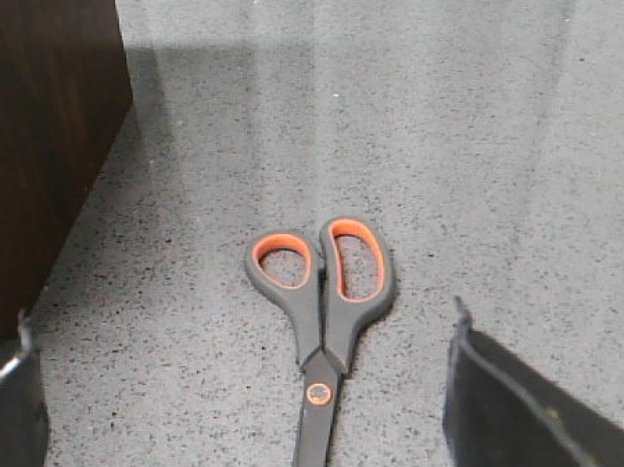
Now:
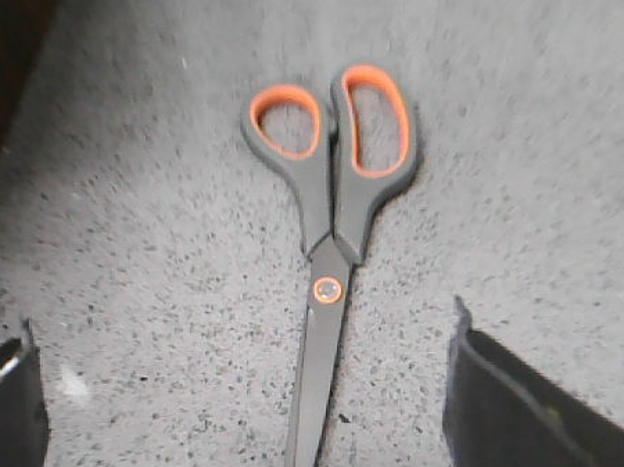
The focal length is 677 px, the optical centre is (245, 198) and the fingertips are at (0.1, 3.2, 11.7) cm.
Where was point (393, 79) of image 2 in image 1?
[371, 230]
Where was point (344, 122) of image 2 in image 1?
[331, 260]
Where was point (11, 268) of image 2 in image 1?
[46, 382]
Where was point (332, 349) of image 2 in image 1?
[324, 444]
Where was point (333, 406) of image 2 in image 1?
out of view
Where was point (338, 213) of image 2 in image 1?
[327, 332]
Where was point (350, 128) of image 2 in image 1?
[335, 264]
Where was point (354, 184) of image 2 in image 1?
[340, 309]
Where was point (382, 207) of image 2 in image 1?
[365, 329]
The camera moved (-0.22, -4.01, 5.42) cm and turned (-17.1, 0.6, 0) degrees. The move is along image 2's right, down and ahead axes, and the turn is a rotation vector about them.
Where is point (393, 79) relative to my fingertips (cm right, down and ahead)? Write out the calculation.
In image 1: (371, 230)
Lens distortion: small
Without the rotation = (371, 230) rotated by (17.1, -0.6, 0) degrees = (367, 24)
Shift in y = 24 − 79 = -55 px
Pixels from centre = 24 − 198 = -174 px
Depth = (focal length × move down − pixels from centre × move ahead) / shift = (677 × (-4.01) − (-174) × 5.42) / (-55) = (-2714.77 − (-943.08)) / (-55) = -1771.69 / (-55) = 32.2 cm
Right of the camera = (x − centre x) × depth / focal length = (393 − 245) × 32.2 / 677 = 7.0 cm
Down from the camera = (y − centre y) × depth / focal length = (79 − 198) × 32.2 / 677 = -5.7 cm
From the fingertips = (right, down, depth) − fingertips = (7.0, -5.7, 32.2) − (0.1, 3.2, 11.7) = (6.9, -8.9, 20.5) cm
Between the fingers? no
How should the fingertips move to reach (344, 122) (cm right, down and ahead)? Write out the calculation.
In image 1: (331, 260)
Lens distortion: small
Without the rotation = (331, 260) rotated by (17.1, -0.6, 0) degrees = (325, 56)
Shift in y = 56 − 122 = -66 px
Pixels from centre = 56 − 198 = -142 px
Depth = (focal length × move down − pixels from centre × move ahead) / shift = (677 × (-4.01) − (-142) × 5.42) / (-66) = (-2714.77 − (-769.64)) / (-66) = -1945.13 / (-66) = 29.5 cm
Right of the camera = (x − centre x) × depth / focal length = (344 − 245) × 29.5 / 677 = 4.3 cm
Down from the camera = (y − centre y) × depth / focal length = (122 − 198) × 29.5 / 677 = -3.3 cm
From the fingertips = (right, down, depth) − fingertips = (4.3, -3.3, 29.5) − (0.1, 3.2, 11.7) = (4.2, -6.5, 17.8) cm
Between the fingers? no
